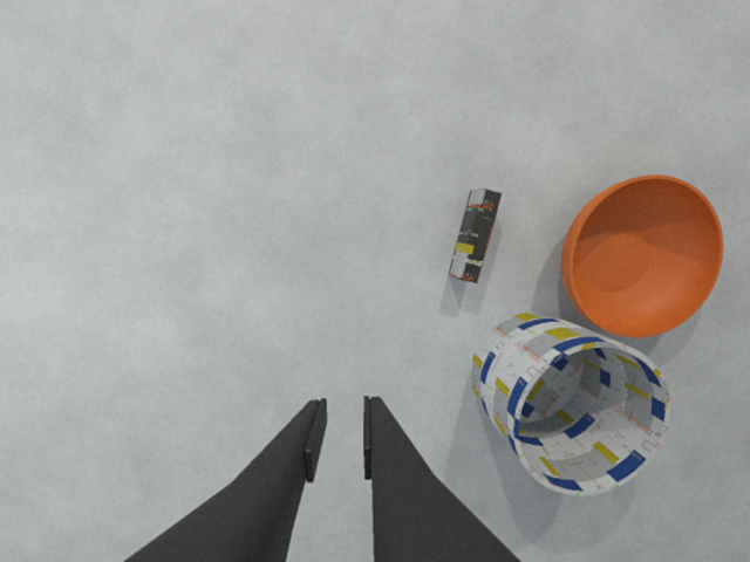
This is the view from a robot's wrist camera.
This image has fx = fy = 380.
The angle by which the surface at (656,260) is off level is 25 degrees.
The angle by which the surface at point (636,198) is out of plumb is 53 degrees.
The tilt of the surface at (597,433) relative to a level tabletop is 89 degrees.
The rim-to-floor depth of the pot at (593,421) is 0.085 m.
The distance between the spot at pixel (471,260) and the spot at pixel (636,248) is 0.153 m.
